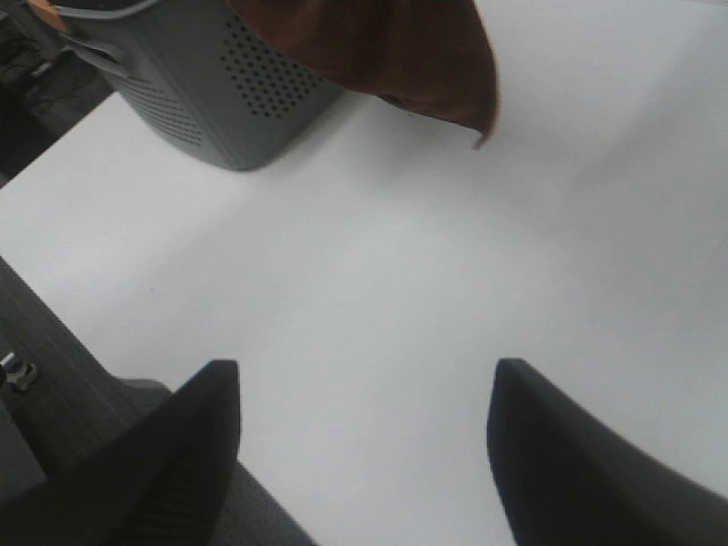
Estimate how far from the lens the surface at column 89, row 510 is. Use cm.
6.6cm
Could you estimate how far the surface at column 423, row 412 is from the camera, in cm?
36.3cm
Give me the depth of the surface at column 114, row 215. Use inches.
21.4in
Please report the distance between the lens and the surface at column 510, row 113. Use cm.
48.3cm
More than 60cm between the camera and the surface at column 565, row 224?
No
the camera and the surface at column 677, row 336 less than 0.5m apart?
Yes
